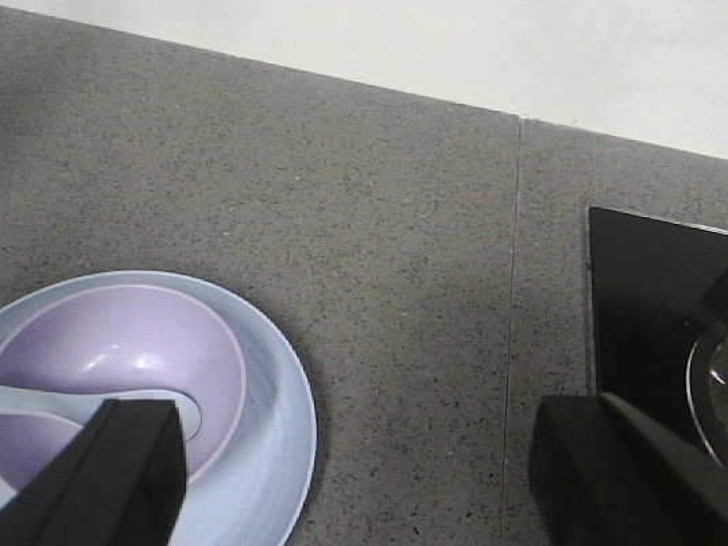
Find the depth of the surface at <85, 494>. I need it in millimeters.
Around 83 millimeters.
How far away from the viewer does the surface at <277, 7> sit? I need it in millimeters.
About 590 millimeters.
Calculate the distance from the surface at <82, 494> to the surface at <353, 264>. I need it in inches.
roughly 16.4 inches
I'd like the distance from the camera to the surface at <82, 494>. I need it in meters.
0.083 meters from the camera.
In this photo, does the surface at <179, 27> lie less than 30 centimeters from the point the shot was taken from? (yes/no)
no
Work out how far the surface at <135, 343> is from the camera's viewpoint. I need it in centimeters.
Somewhere near 40.1 centimeters.
